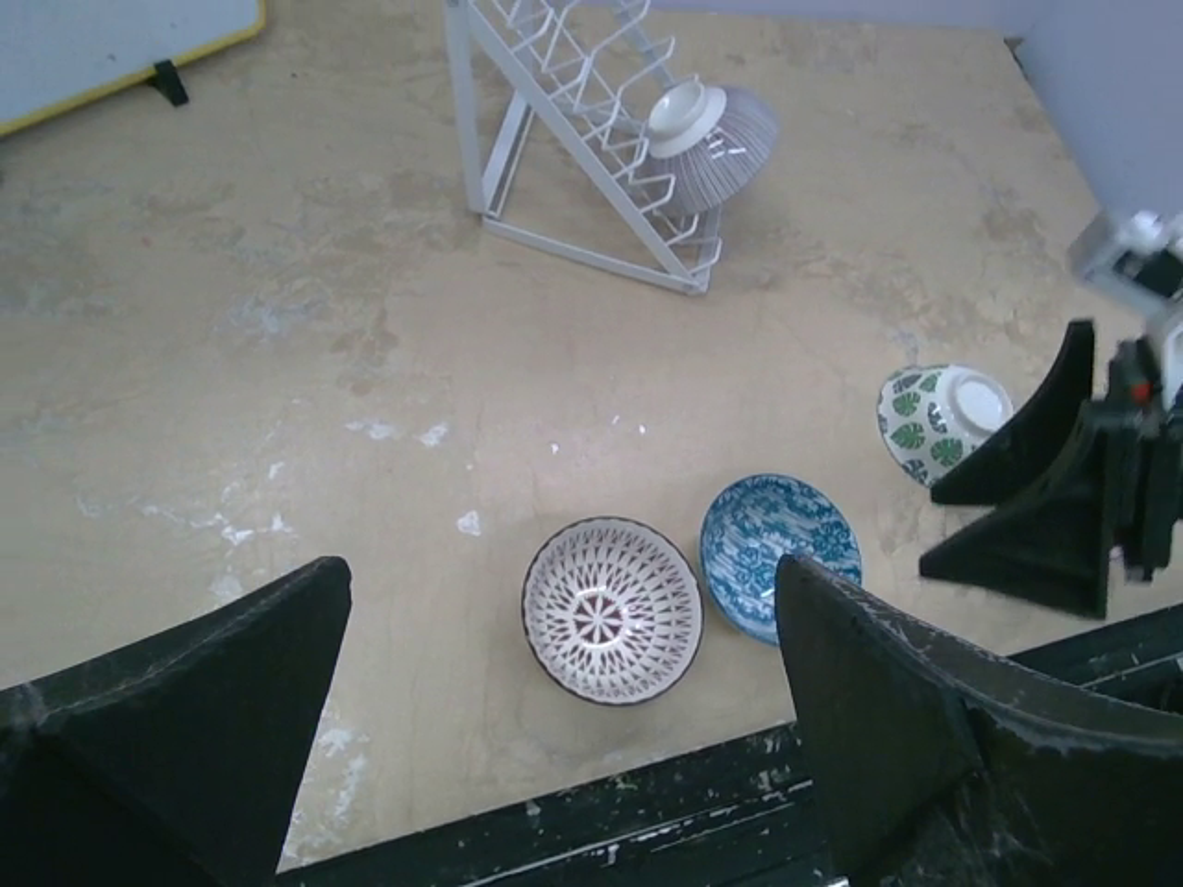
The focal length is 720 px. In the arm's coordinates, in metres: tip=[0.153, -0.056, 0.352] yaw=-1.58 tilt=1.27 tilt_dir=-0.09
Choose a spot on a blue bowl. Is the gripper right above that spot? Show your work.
Blue bowl: pixel (766, 518)
Going straight down, the gripper lands at: (453, 709)
Error right in the image ≈ 0.215 m
Error up in the image ≈ 0.134 m
Image right, in the arm's axes = (cos(yaw), sin(yaw)) = (cos(-1.58), sin(-1.58)) = (-0.009, -1.000)
Image up, in the arm's axes = (-sin(yaw), cos(yaw)) = (1.000, -0.009)
Move = error right × image right + error up × image up = 0.215 × (-0.009, -1.000) + 0.134 × (1.000, -0.009) = (0.132, -0.216) m
Target = tip + move = (0.153, -0.056) + (0.132, -0.216) = (0.285, -0.272) m
Length of the move = √(0.132² + (-0.216)²) = 0.253 m
Lined up (within 0.02 m)? 0.253 ≥ 0.02, so no
